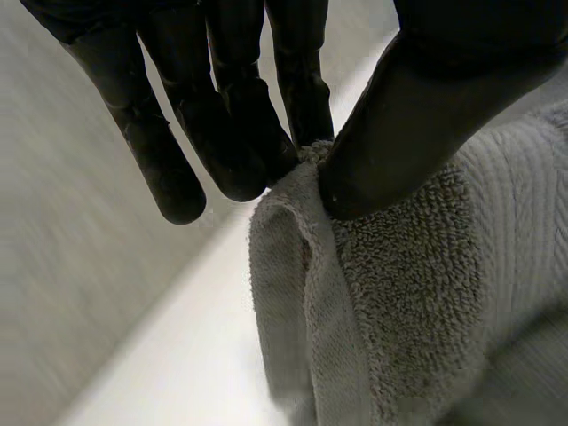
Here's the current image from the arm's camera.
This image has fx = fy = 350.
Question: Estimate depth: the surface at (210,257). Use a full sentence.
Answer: The surface at (210,257) is at a depth of 561 mm.

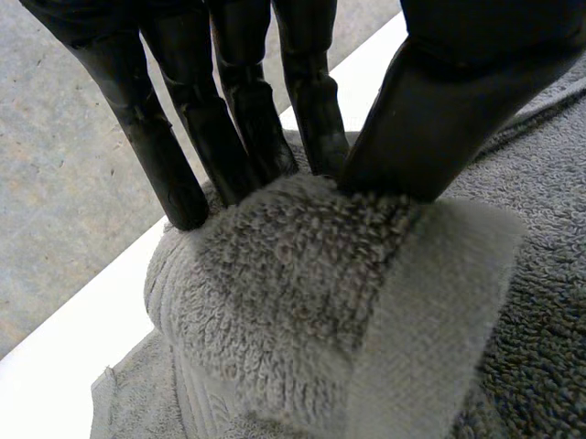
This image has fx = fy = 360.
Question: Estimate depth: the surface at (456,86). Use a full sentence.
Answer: The surface at (456,86) is at a depth of 65 mm.

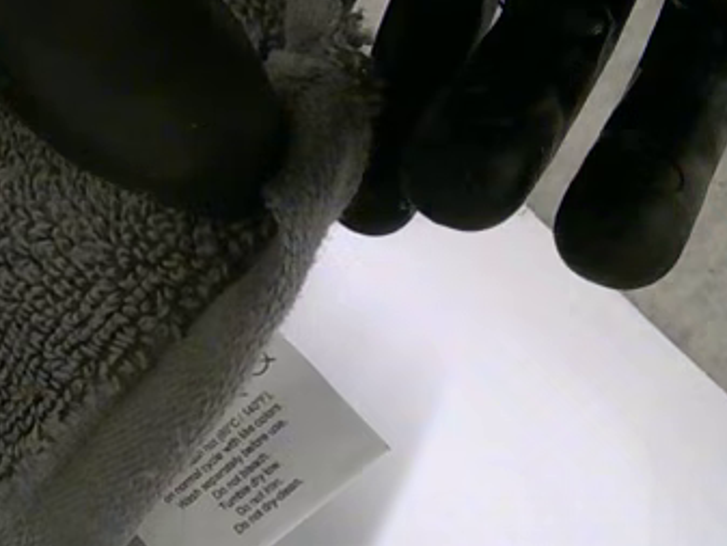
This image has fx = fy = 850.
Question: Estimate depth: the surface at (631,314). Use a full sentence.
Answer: The surface at (631,314) is at a depth of 537 mm.

